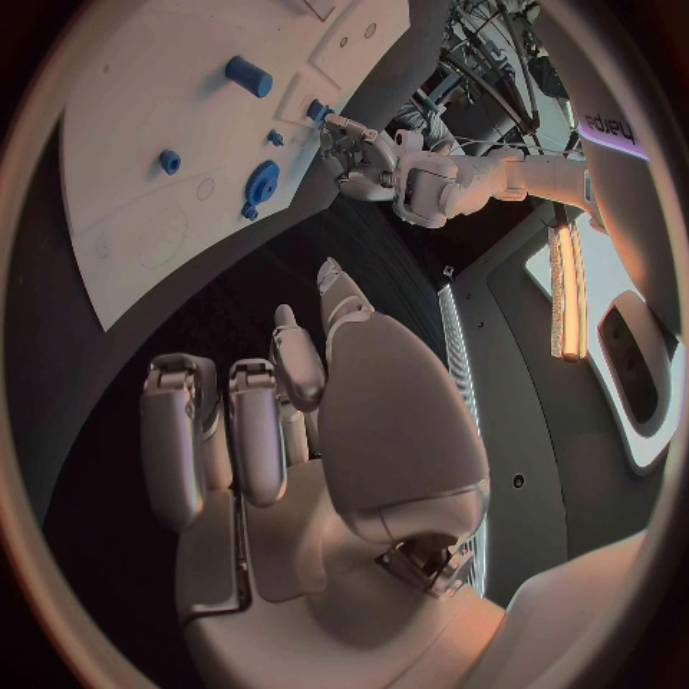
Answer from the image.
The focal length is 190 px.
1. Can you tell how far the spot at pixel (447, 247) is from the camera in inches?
95.6 in.
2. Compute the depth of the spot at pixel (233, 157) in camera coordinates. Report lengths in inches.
6.1 in.
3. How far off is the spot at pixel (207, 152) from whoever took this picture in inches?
4.7 in.
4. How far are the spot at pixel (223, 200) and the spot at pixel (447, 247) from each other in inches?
117.4 in.
